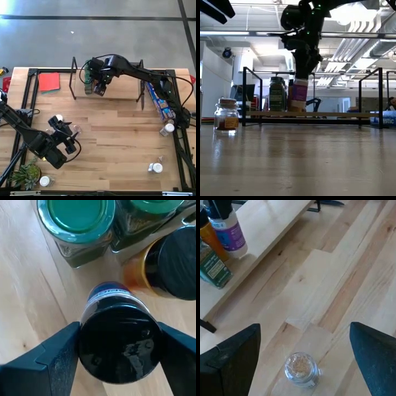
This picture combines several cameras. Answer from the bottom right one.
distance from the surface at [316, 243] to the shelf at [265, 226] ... 13.0 cm.
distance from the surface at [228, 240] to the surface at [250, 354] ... 30.8 cm.
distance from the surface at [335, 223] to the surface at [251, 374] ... 43.9 cm.
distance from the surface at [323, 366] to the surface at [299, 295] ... 13.9 cm.
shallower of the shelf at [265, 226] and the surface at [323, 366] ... The surface at [323, 366].
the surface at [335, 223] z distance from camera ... 45.4 cm.
